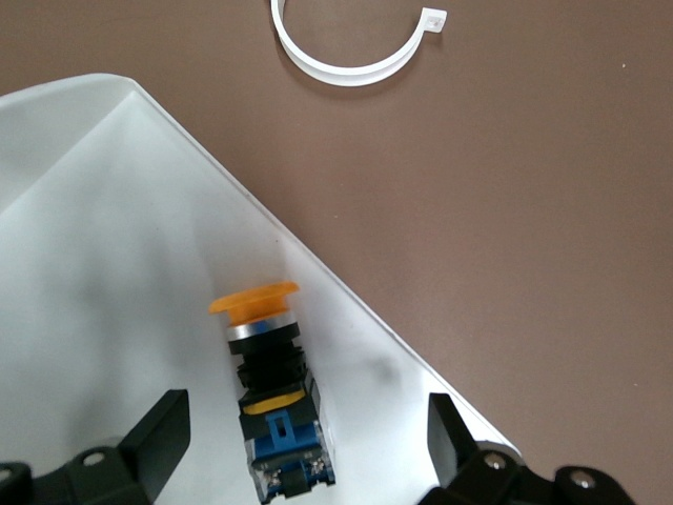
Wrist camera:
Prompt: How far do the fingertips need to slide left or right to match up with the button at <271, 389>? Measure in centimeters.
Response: left: 1.5

